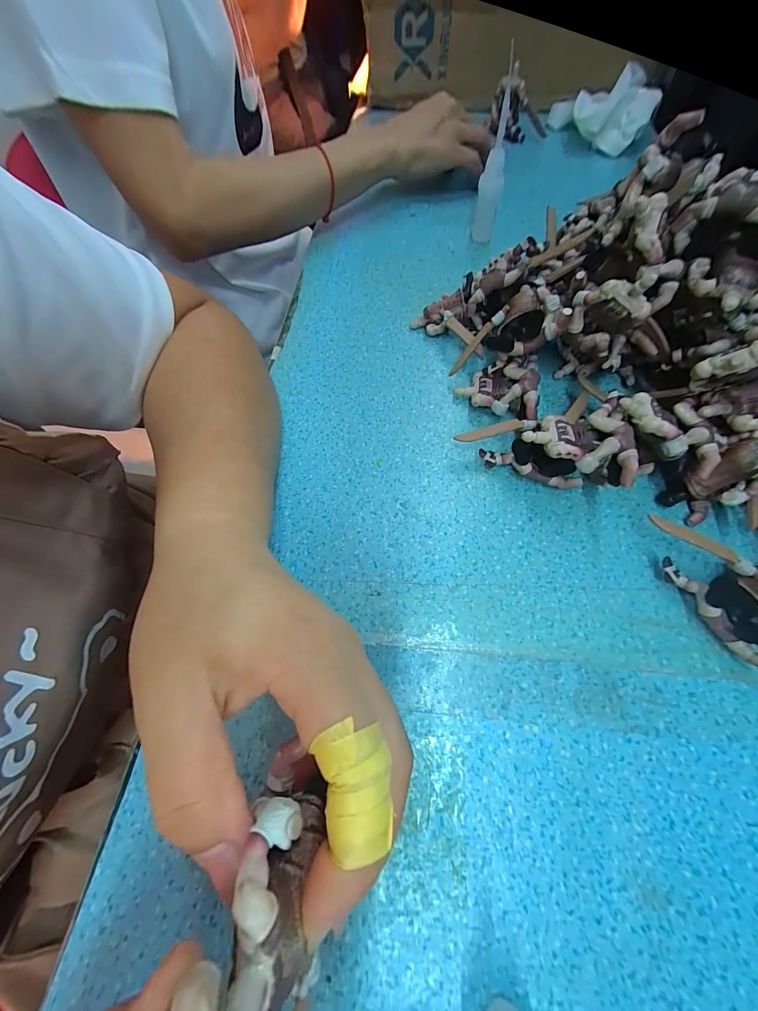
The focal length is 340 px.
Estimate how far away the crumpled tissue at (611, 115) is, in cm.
40.1
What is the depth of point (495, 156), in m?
0.290
